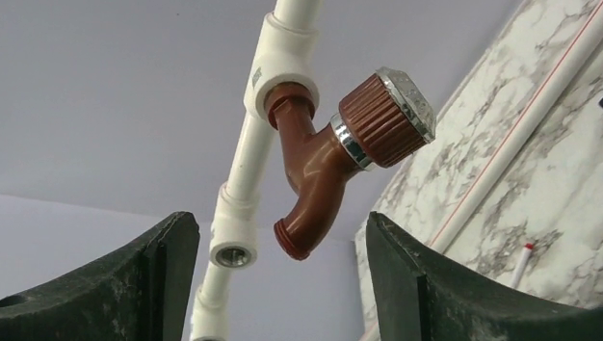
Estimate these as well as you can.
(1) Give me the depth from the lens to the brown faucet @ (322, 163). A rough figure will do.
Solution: 176 millimeters
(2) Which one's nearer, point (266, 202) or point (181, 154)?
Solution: point (181, 154)
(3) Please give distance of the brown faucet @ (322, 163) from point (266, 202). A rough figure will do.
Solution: 830 millimeters
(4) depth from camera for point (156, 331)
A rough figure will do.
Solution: 106 millimeters
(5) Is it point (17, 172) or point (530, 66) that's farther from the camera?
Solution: point (17, 172)
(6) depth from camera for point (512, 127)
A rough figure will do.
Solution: 587 millimeters
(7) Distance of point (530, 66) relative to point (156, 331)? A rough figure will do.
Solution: 624 millimeters
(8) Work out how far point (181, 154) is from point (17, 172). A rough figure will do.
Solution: 361 millimeters
